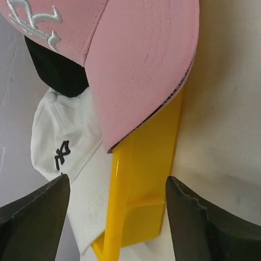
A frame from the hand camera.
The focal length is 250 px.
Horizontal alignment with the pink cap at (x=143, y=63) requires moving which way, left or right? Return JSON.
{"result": "right"}
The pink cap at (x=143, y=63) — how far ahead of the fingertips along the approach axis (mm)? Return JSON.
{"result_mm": 49}
